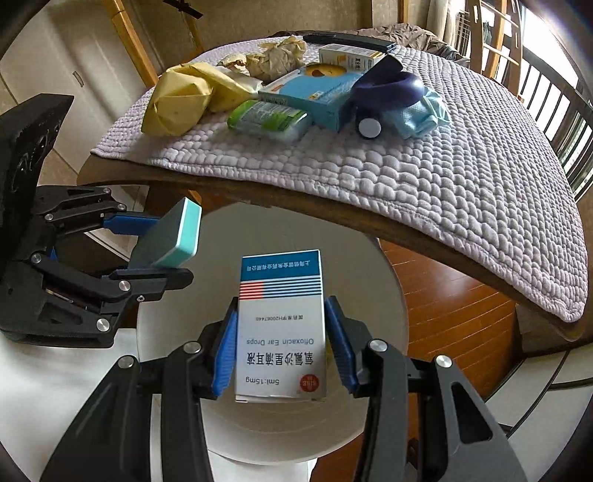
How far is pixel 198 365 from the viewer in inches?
2.82

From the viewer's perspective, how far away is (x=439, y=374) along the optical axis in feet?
0.186

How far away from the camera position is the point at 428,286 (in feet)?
3.029

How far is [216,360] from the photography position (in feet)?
0.241

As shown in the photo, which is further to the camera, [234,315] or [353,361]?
[234,315]

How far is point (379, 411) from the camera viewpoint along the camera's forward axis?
0.047 metres

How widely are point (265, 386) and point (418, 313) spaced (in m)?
1.033

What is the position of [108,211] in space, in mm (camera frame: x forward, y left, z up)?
(184, 181, 39)

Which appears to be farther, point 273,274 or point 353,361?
point 273,274

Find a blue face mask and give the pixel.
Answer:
(419, 115)

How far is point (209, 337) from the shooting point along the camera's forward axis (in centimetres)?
8.4

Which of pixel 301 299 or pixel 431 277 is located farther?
pixel 431 277

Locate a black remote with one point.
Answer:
(348, 39)

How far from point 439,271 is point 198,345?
1.170 m

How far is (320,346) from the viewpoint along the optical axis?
9.2cm

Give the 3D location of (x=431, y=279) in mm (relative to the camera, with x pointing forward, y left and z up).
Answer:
(934, -698, -142)

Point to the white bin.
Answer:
[350, 417]

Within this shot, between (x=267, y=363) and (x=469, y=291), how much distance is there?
1.216m

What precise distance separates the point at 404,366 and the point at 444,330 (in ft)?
3.569

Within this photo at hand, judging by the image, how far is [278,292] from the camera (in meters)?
0.108
